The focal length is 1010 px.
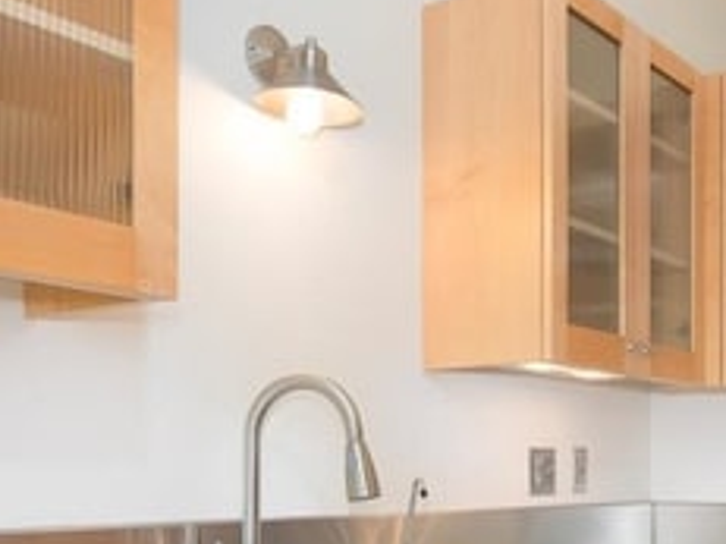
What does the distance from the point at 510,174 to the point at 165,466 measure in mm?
885

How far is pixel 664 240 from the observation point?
2374 mm

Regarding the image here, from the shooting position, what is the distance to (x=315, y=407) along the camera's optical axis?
1.87m

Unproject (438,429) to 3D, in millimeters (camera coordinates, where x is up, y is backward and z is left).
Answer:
(-334, -2100, -162)

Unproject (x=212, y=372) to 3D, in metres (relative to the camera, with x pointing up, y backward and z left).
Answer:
(-0.17, -1.70, 0.24)

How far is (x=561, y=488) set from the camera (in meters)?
2.41

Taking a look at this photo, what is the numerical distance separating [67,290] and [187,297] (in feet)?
0.94

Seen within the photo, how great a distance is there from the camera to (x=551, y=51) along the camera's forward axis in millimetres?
2007

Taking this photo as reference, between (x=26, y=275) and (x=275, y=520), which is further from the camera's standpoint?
(x=275, y=520)

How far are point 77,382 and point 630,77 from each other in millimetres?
1380

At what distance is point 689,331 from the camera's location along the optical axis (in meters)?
2.41

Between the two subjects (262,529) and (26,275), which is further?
(262,529)

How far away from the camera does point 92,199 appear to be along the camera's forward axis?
51.1 inches

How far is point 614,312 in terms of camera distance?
2.13 metres

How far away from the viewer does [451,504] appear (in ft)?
6.86

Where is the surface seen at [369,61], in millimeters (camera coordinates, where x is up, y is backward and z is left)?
(404, -2081, -23)

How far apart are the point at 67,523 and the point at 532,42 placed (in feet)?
4.03

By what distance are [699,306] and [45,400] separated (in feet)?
5.32

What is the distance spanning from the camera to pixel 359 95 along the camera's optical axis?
2.06 metres

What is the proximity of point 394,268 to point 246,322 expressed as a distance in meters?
0.41
